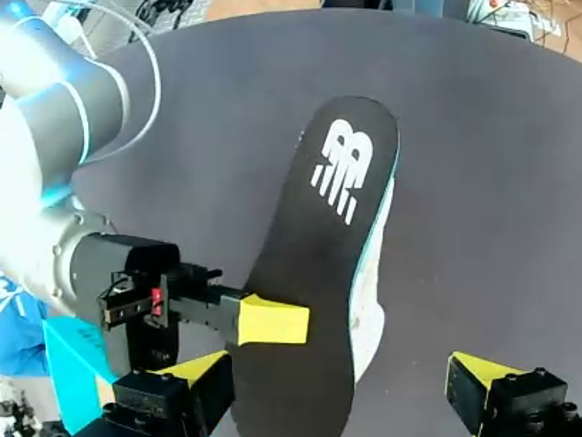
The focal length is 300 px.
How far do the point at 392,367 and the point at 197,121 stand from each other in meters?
0.484

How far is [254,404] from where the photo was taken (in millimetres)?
175

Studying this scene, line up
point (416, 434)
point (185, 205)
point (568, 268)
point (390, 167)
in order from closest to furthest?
1. point (390, 167)
2. point (568, 268)
3. point (416, 434)
4. point (185, 205)

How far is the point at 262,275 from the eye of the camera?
7.05 inches

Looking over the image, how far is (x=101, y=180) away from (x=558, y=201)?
0.831 metres

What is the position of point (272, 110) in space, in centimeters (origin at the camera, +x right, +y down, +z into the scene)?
(-3.1, -16.1, 43.0)

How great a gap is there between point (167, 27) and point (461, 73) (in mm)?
2071

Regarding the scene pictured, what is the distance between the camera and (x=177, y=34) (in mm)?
531

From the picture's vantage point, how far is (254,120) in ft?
1.442

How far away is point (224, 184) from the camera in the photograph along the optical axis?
1.473 ft

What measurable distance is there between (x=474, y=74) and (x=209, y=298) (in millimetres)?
419

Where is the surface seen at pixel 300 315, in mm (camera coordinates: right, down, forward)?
(5, 55, 166)

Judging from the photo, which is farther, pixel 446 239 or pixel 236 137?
pixel 236 137

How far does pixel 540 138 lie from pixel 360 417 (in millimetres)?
467

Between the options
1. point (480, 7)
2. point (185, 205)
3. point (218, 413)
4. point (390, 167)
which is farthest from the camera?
point (480, 7)

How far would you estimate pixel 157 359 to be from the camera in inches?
7.74

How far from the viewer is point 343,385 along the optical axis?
0.157 metres

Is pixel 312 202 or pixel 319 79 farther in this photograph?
pixel 319 79

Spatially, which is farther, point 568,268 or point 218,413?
point 568,268

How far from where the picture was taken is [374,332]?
335 millimetres

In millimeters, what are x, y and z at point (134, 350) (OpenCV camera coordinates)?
(-115, 88, 178)

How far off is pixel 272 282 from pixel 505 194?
31.5 cm

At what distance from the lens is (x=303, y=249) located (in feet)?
0.562
